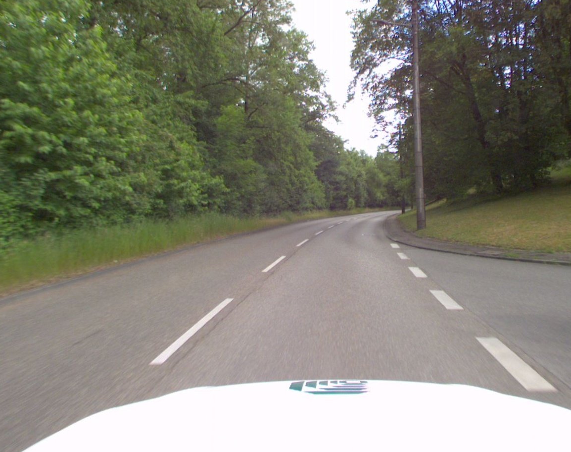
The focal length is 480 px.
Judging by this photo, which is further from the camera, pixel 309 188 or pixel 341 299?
pixel 309 188

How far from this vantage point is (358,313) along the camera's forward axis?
6.61 m

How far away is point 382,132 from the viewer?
28.6 m

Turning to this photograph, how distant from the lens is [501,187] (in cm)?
2958

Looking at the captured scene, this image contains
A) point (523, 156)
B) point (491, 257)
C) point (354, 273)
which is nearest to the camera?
point (354, 273)

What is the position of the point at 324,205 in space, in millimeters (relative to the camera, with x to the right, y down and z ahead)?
(4649, -2379, 57428)

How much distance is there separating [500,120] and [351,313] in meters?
24.9

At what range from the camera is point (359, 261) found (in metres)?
12.3

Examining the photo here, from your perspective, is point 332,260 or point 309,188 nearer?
point 332,260

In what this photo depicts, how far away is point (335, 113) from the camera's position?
62382 millimetres

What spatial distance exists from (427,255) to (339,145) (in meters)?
55.7

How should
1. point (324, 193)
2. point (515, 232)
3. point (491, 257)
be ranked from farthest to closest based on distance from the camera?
point (324, 193) → point (515, 232) → point (491, 257)

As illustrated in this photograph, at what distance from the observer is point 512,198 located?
24970mm

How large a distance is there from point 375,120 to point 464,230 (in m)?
12.4

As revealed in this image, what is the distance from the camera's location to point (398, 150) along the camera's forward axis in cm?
2658

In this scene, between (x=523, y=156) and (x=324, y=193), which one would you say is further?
(x=324, y=193)

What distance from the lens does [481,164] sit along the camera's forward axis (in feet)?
86.0

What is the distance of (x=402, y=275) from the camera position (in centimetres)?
988

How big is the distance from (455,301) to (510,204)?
653 inches

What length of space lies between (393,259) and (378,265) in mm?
975

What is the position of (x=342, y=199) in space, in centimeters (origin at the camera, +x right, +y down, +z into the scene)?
(818, -367, 6816)

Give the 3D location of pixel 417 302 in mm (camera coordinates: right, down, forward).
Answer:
(2003, 1143, 7200)

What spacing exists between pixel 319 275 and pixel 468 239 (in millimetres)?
7279
